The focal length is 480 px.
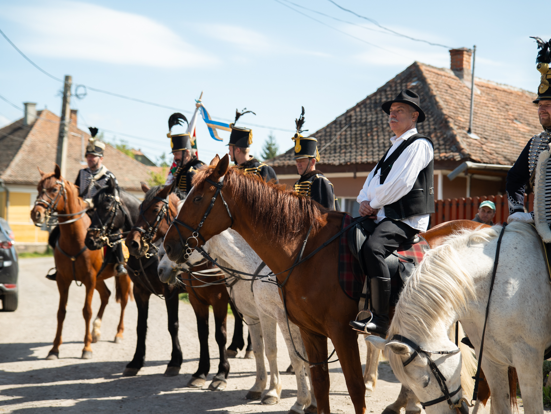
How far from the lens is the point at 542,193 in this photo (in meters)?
3.25

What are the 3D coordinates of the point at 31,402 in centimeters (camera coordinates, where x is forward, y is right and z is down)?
(537, -274, 219)

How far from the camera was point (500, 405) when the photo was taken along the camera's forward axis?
10.9 feet

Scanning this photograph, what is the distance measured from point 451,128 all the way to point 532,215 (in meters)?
11.3

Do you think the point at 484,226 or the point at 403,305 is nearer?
the point at 403,305

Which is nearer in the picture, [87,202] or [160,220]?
[160,220]

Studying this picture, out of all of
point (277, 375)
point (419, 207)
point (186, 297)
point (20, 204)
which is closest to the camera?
point (419, 207)

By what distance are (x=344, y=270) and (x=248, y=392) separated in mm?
2657

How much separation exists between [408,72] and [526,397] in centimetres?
1632

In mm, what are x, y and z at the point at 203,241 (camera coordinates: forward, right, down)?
(3824, -571, 272)

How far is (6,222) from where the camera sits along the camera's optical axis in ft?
39.7

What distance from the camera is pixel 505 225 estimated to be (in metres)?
3.42

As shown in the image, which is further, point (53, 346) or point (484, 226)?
point (53, 346)

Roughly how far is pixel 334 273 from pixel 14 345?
22.3 feet

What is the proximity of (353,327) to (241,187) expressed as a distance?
138 centimetres

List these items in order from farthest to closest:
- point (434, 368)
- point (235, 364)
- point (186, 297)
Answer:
point (186, 297) → point (235, 364) → point (434, 368)

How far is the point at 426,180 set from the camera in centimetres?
370

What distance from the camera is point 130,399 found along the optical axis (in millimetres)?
5464

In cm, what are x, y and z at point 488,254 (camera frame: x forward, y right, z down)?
(317, 139, 31)

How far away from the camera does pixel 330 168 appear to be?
51.4 feet

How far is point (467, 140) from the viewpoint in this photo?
13812 mm

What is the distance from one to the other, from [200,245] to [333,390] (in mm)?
3029

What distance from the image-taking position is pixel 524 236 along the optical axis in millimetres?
3251
